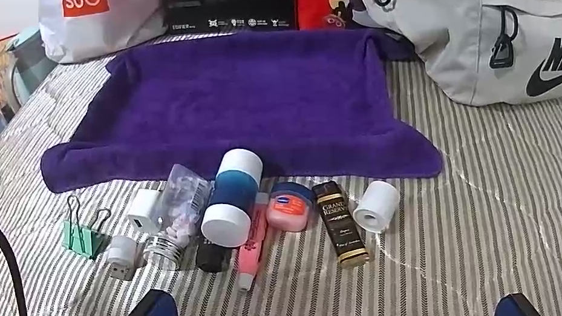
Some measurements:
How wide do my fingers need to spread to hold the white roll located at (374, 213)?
Around 2.8 cm

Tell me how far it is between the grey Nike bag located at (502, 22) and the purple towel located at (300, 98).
Around 23.3 cm

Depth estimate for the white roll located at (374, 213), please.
Around 28.0 cm

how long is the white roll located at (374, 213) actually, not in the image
Around 4.1 cm

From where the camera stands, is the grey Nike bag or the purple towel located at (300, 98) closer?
The grey Nike bag

